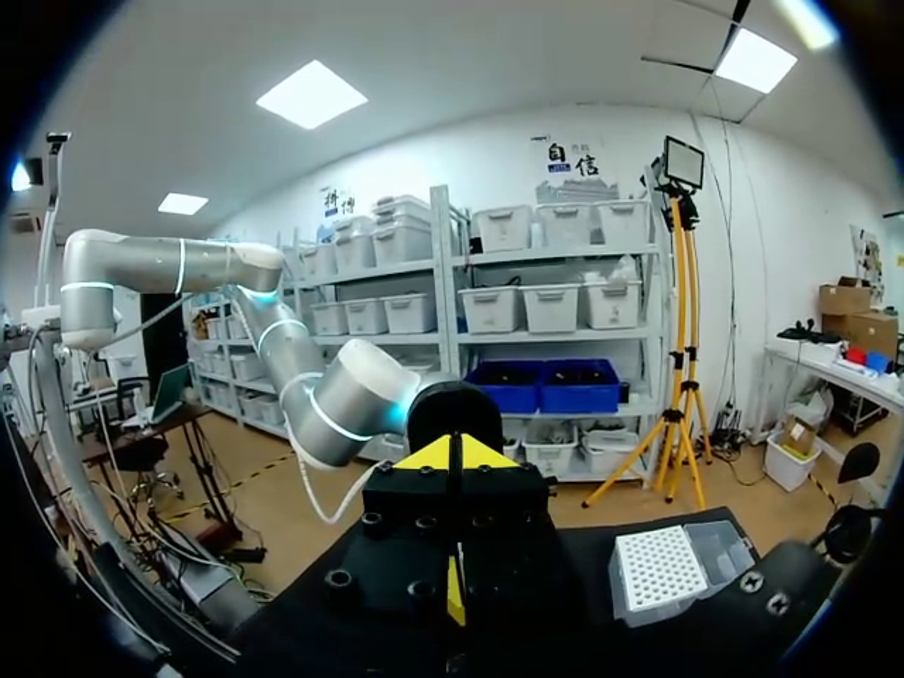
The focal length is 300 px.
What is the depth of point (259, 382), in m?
2.377
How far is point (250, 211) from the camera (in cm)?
287.9
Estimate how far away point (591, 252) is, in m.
1.322
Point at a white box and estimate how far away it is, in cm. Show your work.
Location: (551, 304)
Opposite edges: (526, 308), (577, 308)
Size in pixels = 577 − 526 = 51 px
Physical size ≈ 24.8 cm
Depth = focal length × physical size / size in pixels = 300 × 24.8 / 51 = 145.9 cm
